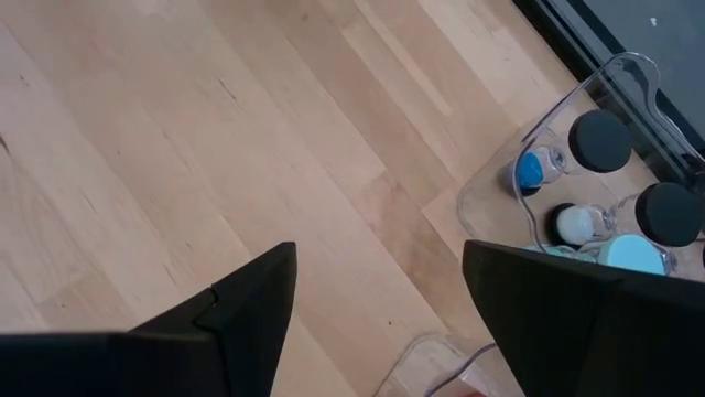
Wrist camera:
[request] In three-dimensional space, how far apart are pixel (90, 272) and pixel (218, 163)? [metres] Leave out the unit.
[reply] 0.126
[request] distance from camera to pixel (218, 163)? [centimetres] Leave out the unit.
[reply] 30.3
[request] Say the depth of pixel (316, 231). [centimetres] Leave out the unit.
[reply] 30.7
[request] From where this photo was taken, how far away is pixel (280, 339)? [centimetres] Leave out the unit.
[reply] 8.9
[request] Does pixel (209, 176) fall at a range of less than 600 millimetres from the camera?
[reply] yes
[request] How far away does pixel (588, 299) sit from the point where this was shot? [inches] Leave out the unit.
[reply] 2.4
